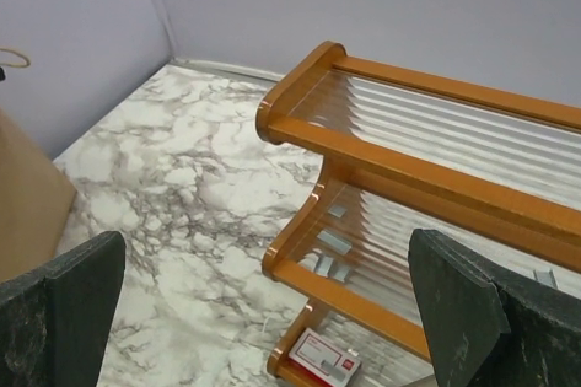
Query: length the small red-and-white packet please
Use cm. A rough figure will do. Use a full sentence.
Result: The span of the small red-and-white packet along its longest direction is 7 cm.
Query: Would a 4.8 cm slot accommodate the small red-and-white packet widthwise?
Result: Yes.
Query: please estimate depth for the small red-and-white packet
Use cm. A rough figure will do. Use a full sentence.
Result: The distance between the camera and the small red-and-white packet comes out to 50 cm.
